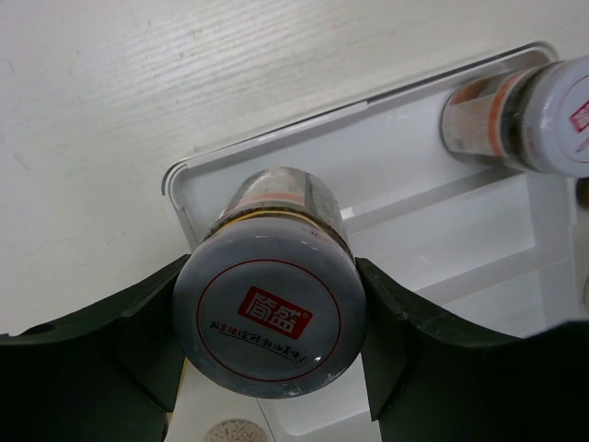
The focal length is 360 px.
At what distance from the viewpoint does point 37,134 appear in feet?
0.801

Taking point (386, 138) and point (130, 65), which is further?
point (386, 138)

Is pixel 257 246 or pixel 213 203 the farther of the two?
pixel 213 203

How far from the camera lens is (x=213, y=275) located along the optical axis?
103 mm

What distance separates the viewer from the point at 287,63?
0.827ft

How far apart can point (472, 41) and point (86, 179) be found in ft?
0.974

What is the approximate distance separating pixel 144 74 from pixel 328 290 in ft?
0.701

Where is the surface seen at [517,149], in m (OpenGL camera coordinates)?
(0.130, 0.042, -0.202)

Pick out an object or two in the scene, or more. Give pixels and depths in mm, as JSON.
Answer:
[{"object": "squat brownish jar", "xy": [271, 318], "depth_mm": 107}, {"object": "white ridged tray", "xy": [175, 177], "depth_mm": 219}]

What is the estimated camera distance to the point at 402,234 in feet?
0.948

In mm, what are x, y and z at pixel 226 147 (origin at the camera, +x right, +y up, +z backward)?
(-37, 46, -219)

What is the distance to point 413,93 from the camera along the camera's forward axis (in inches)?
10.10

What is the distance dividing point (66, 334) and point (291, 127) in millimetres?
176

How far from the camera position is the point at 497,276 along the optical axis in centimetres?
31.1

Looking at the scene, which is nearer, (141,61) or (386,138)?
(141,61)

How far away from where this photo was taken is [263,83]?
0.253 meters

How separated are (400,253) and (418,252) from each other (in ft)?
0.050

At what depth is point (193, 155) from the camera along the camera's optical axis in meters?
0.260
